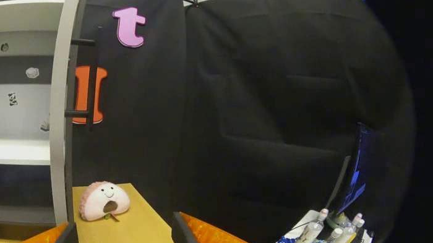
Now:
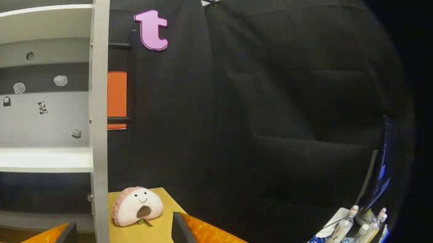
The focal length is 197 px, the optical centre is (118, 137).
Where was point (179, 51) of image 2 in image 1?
[154, 49]
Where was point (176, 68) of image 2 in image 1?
[149, 66]
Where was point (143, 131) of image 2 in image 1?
[113, 126]
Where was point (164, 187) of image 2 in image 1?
[131, 183]
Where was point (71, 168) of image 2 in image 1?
[35, 160]
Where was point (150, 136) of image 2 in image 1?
[118, 132]
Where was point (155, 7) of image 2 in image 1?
[135, 5]
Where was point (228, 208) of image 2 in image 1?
[195, 206]
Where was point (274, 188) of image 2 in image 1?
[242, 187]
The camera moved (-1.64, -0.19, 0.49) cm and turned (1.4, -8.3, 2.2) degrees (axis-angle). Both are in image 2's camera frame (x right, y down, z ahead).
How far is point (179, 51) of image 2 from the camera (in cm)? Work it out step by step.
Same point in image 1: (154, 49)
Lens distortion: too large to triangulate
Estimated depth ≈ 99.5 cm
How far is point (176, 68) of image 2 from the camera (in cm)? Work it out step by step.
Same point in image 1: (149, 66)
Lens distortion: too large to triangulate
Estimated depth ≈ 101.3 cm
